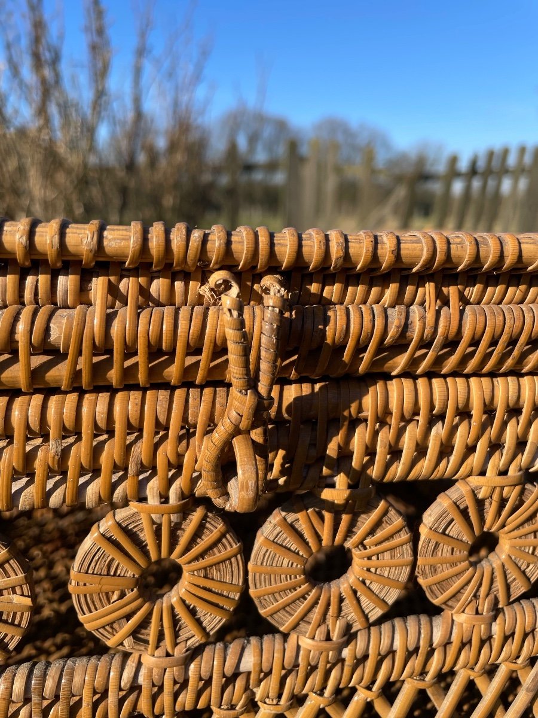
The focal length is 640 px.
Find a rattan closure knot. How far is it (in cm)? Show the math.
Location: (244, 398)
Opposite edges: (233, 508), (265, 277)
Size in the image = sqrt((265 - 233)^2 + (508 - 277)^2) = 233 px
Actual size: about 9.1 cm
Depth = focal length * actual size / size in the image = 640 * 9.1 / 233 = 25.0 cm
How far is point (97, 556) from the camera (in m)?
0.29
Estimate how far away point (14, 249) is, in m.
0.24
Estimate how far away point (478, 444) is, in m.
0.30
